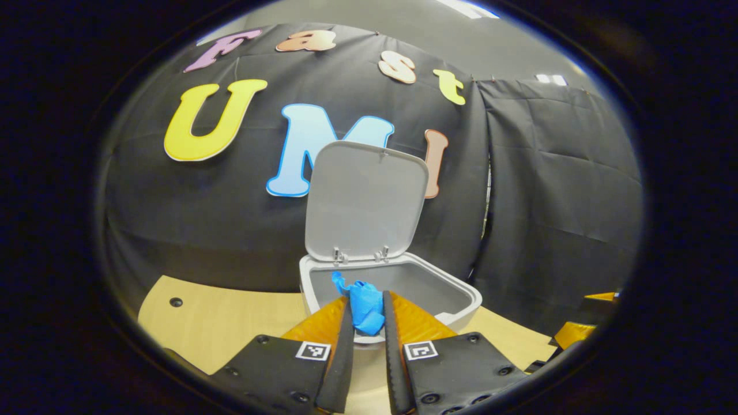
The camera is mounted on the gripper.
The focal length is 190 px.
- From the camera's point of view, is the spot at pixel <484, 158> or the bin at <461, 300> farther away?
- The spot at pixel <484, 158>.
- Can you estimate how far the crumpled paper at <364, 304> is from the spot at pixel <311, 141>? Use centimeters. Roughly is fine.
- 52 centimetres.
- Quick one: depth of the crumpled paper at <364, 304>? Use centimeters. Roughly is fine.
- 12 centimetres.
